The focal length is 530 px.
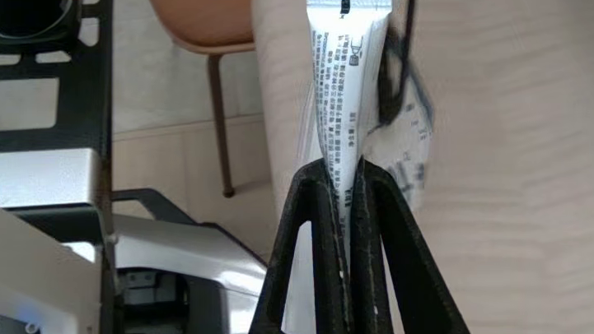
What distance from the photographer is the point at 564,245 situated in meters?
0.278

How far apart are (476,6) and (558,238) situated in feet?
0.510

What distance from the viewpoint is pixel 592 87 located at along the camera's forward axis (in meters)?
0.317

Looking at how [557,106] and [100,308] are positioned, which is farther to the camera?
[100,308]

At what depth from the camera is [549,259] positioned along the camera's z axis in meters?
0.275

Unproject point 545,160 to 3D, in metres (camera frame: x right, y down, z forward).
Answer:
(0.139, -0.004, 0.298)

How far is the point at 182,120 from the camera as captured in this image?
1.202 metres

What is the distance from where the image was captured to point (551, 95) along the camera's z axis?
12.39 inches

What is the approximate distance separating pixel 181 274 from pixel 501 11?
0.616m

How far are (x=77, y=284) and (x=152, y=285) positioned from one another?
1.423ft

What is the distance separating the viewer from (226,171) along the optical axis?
1.047m

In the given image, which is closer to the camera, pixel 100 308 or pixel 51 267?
pixel 51 267

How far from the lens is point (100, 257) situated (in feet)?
1.497

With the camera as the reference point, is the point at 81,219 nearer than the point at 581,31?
No

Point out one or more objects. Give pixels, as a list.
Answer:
- tube [348, 59]

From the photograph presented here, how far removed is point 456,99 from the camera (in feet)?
1.031

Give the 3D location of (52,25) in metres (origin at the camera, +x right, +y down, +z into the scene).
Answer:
(-0.232, -0.135, 0.506)

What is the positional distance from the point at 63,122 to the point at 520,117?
38.7 cm
